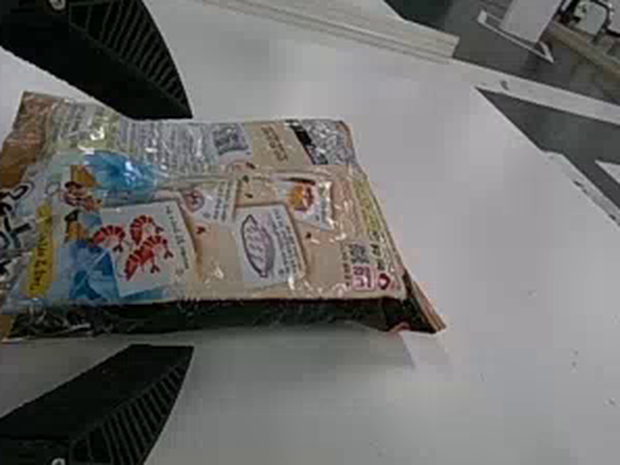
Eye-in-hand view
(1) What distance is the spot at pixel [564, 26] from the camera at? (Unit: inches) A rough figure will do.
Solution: Around 299 in.
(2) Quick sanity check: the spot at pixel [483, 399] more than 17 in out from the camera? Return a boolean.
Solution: False
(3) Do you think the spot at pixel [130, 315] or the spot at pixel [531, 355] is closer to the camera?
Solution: I'd say the spot at pixel [130, 315].
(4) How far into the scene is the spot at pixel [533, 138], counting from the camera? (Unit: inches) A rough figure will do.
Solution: 115 in from the camera.
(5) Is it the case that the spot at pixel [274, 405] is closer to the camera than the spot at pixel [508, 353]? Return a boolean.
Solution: True
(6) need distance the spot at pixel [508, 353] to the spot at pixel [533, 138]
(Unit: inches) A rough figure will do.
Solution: It comes to 120 in.
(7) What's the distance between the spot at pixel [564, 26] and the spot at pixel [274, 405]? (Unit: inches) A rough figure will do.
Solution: approx 372 in
